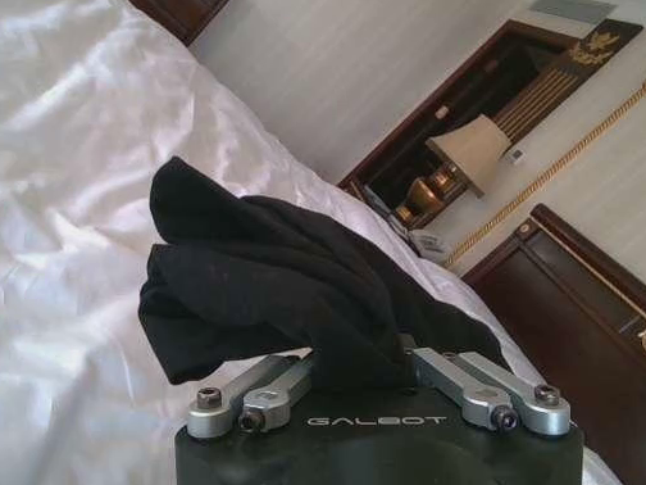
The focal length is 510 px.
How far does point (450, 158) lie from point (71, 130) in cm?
221.0

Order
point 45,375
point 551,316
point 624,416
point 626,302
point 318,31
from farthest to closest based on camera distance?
point 318,31 > point 551,316 > point 626,302 > point 624,416 > point 45,375

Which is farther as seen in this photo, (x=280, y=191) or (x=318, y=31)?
(x=318, y=31)

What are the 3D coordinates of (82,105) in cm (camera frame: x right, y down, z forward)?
(-32.5, -18.5, 68.2)

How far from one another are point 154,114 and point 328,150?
3.04m

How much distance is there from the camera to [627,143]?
2.29 meters

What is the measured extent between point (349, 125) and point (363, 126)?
112 mm

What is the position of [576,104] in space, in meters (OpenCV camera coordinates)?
(1.362, -0.743, 2.657)

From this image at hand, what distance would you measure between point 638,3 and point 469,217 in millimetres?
1537

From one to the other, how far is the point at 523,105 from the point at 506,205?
0.72 meters

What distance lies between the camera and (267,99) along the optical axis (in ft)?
11.69

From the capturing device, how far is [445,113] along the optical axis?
374.2cm

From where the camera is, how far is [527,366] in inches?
71.46

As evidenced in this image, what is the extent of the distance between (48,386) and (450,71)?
12.557 feet

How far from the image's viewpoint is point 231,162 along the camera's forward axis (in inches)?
41.25

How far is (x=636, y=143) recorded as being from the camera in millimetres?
2255

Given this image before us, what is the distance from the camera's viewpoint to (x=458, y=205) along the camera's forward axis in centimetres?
289.3

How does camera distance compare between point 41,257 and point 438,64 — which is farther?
point 438,64

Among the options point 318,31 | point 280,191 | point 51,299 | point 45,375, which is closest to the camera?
point 45,375

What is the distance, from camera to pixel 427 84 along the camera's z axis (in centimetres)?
373.5

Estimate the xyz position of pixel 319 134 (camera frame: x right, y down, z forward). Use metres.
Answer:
(-0.024, -0.813, 3.768)

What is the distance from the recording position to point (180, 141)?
33.96 inches

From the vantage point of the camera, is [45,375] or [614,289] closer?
[45,375]
